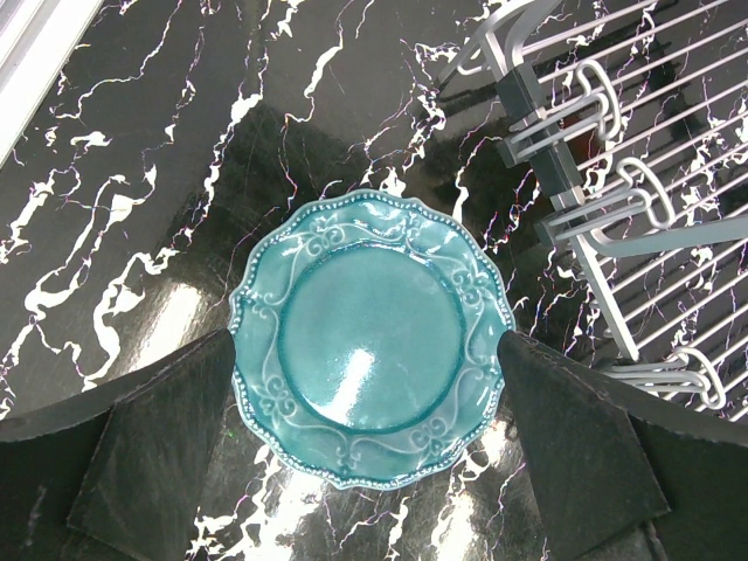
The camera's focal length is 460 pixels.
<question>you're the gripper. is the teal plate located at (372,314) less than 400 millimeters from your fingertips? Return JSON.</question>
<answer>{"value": true}</answer>
